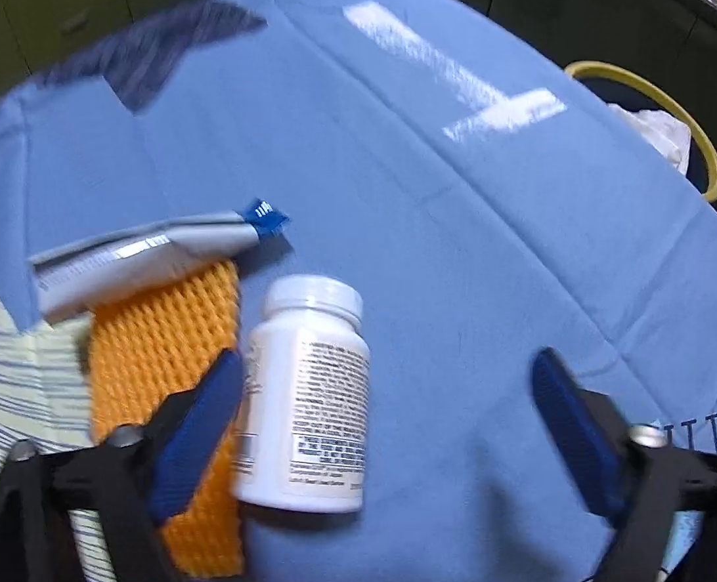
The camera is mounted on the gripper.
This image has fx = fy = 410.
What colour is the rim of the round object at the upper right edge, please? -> The rim is yellow.
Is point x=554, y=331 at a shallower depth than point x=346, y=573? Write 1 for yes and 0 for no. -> 0
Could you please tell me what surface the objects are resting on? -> A cloth-covered table
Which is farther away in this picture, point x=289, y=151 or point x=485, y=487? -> point x=289, y=151
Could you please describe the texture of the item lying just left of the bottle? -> A bumpy, waffle-like texture
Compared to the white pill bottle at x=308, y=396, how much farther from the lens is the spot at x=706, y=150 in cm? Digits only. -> 21.6
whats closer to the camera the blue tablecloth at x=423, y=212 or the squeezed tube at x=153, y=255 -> squeezed tube
